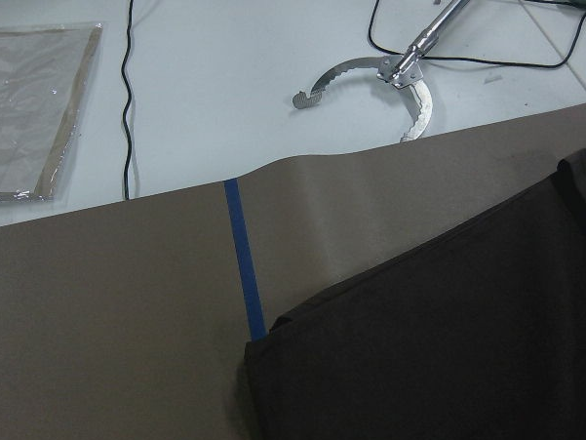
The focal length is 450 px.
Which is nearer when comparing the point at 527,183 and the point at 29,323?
the point at 29,323

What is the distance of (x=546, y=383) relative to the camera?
26.7cm

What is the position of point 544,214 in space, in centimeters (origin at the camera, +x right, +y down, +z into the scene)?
(17.7, -0.4, 31.9)

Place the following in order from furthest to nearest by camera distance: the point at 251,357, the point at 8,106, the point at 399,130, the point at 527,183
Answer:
1. the point at 8,106
2. the point at 399,130
3. the point at 527,183
4. the point at 251,357

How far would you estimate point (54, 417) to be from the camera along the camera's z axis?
272 millimetres

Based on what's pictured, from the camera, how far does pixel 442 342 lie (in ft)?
0.919

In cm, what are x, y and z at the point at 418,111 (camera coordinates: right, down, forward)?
(13.9, -11.9, 50.1)

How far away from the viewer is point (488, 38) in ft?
1.856

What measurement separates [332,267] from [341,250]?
0.049ft

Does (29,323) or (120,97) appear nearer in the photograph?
(29,323)

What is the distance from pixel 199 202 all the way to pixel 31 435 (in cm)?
18.1

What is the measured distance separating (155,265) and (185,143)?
0.728ft

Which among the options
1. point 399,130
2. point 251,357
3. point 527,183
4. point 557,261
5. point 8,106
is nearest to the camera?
point 251,357

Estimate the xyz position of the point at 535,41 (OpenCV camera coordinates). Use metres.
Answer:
(0.299, -0.220, 0.559)

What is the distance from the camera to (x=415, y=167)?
1.142ft

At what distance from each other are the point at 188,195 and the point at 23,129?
300mm

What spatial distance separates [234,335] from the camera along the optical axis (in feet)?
0.957

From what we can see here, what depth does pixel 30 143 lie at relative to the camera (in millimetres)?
507

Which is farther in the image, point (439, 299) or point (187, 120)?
point (187, 120)

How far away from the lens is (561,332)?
0.922ft

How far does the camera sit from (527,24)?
1.886ft

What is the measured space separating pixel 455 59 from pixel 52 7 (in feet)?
1.823

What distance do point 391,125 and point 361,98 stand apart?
0.172ft
